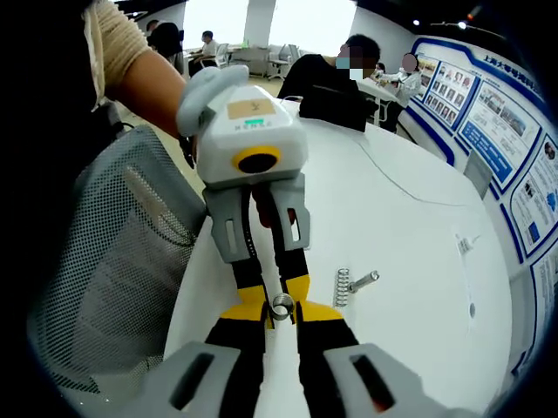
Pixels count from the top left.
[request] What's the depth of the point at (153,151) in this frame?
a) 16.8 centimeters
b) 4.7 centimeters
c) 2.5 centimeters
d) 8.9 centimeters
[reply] a
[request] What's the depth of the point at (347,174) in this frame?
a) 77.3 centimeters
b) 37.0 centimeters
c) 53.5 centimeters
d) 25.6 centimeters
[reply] b
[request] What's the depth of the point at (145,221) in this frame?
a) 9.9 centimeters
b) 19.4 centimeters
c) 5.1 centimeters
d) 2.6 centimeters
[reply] b
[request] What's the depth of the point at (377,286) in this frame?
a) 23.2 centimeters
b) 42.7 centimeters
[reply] a
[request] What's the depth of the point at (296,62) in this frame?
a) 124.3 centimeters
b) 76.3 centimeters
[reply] b
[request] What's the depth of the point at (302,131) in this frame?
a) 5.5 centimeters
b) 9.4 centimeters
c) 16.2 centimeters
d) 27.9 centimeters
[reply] b
